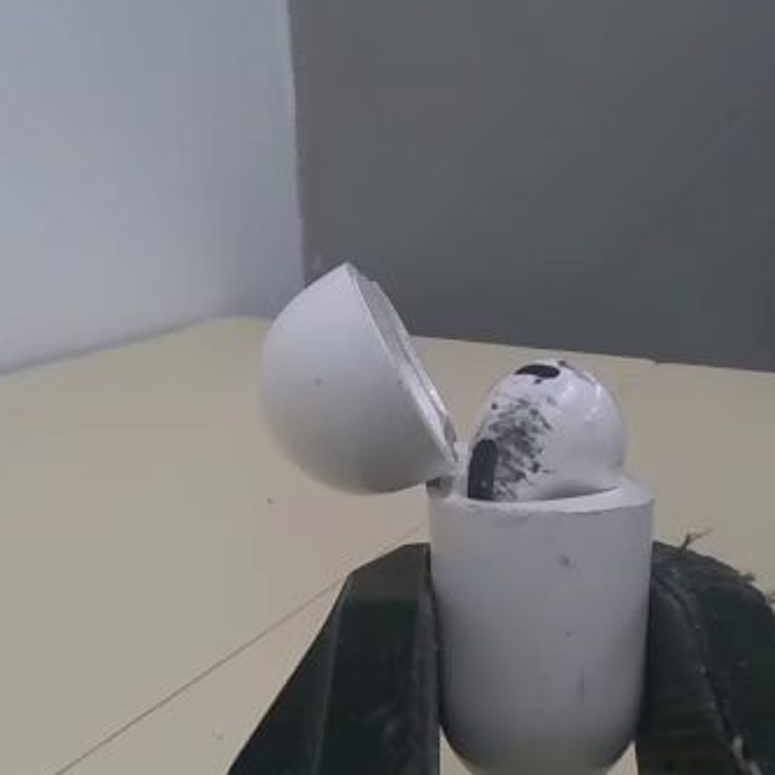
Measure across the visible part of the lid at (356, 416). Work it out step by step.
Physical size ~ 1.9 cm
Opposite edges: (296, 296), (393, 490)
Size in the image = sqrt((393 - 296)**2 + (490 - 296)**2) = 217 px
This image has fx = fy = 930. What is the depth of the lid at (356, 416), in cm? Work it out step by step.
Distance from the camera = focal length * physical size / size in the image = 930 * 1.9 / 217 = 8.1 cm
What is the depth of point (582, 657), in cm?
7.5
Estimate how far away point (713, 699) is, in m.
0.066
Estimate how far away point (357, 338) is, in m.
0.076
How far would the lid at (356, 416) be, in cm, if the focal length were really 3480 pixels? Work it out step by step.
Distance from the camera = focal length * physical size / size in the image = 3480 * 1.9 / 217 = 30.5 cm
